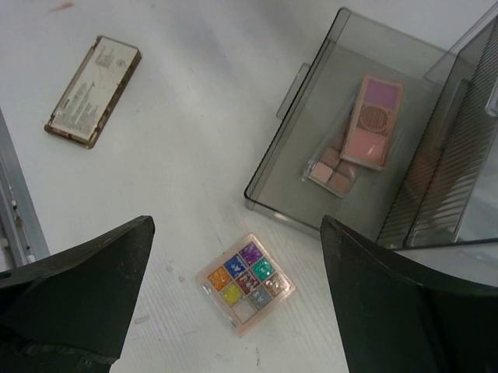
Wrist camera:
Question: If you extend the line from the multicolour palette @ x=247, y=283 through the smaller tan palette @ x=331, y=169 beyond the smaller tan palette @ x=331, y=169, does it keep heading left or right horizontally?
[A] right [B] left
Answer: A

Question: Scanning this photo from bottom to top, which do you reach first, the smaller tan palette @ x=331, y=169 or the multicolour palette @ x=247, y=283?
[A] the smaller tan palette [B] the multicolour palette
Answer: B

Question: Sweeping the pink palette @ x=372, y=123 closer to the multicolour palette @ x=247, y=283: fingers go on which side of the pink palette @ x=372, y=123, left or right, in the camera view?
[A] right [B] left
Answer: A

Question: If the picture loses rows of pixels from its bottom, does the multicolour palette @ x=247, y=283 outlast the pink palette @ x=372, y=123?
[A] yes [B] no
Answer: B

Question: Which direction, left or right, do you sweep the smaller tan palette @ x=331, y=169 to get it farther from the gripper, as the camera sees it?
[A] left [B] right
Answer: B

